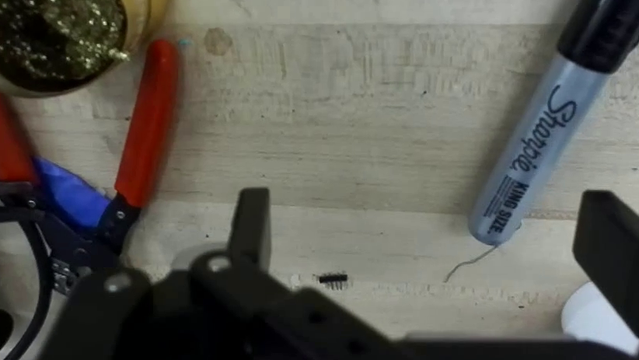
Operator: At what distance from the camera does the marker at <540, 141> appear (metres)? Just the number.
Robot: 0.223
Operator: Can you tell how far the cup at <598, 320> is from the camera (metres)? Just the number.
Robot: 0.264
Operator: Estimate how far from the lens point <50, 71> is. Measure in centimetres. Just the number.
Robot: 19.5
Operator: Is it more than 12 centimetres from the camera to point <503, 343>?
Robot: no
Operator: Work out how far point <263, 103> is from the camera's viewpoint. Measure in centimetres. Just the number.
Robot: 25.1
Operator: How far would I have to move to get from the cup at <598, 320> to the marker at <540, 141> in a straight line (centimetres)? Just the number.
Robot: 9.8
